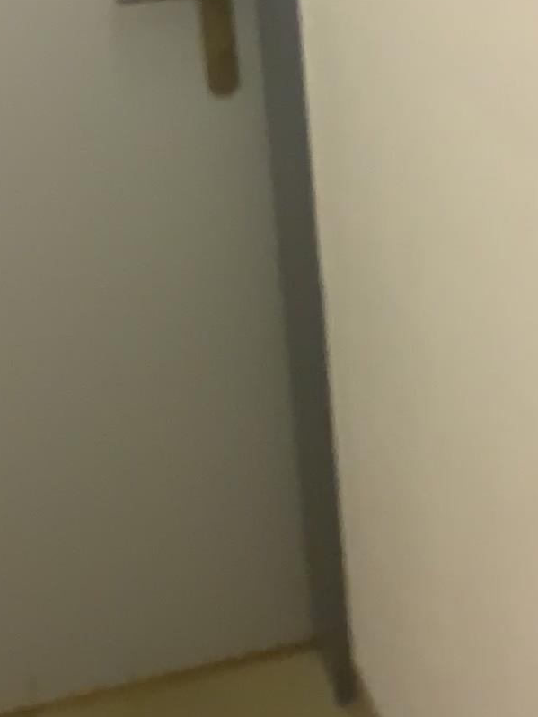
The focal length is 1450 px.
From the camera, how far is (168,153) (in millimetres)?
1796

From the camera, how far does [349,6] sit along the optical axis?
4.59 feet

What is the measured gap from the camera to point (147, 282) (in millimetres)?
1873

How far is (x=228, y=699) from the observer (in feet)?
6.93

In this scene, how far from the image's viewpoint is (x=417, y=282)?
4.39ft

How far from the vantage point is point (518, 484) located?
1.18 meters

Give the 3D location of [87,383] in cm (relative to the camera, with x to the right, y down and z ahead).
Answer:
(-24, 3, 192)

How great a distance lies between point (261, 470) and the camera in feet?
6.70

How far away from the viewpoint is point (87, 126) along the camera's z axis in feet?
5.76

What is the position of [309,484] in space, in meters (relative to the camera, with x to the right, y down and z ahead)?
(0.06, 0.17, 2.04)

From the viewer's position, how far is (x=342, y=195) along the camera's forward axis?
1551mm
